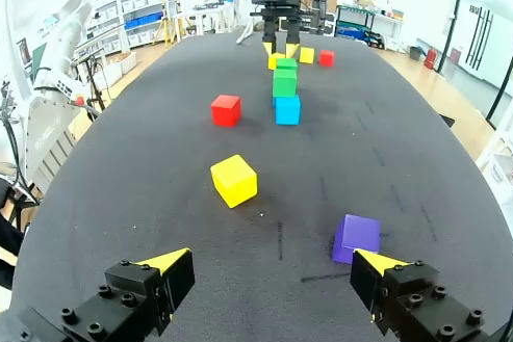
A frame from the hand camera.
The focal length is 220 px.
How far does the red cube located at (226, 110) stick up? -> 1.1 inches
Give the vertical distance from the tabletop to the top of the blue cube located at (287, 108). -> 1.1 inches
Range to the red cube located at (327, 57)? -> 17.0 inches
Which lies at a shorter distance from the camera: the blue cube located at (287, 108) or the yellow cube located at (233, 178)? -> the yellow cube
